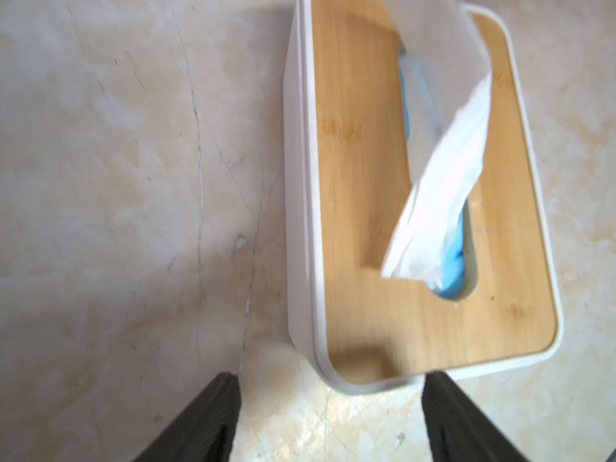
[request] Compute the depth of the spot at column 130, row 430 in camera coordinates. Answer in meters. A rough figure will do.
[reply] 0.14 m
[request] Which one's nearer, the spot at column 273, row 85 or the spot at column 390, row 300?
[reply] the spot at column 390, row 300
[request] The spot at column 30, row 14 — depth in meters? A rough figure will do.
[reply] 0.16 m
